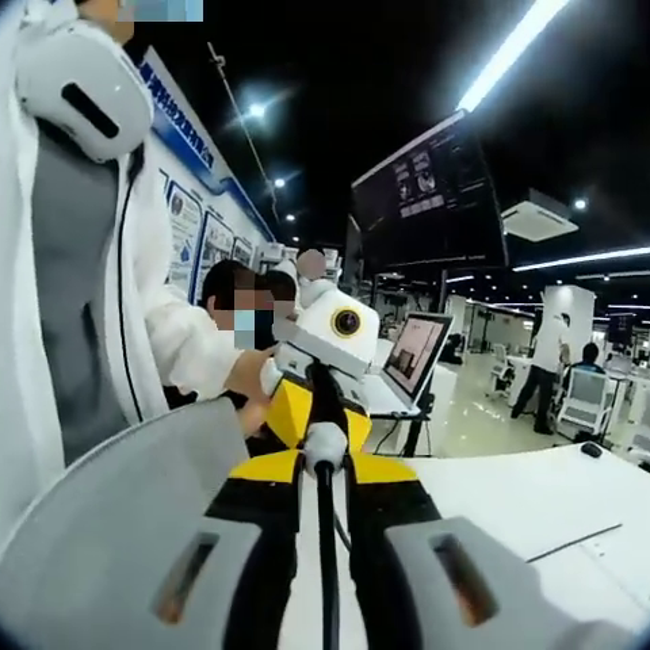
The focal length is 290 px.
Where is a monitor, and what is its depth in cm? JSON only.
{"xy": [412, 359], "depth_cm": 75.3}
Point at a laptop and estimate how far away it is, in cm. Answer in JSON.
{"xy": [393, 392], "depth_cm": 77.5}
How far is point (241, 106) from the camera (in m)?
2.017
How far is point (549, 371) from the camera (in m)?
2.657
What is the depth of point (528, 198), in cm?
212.2
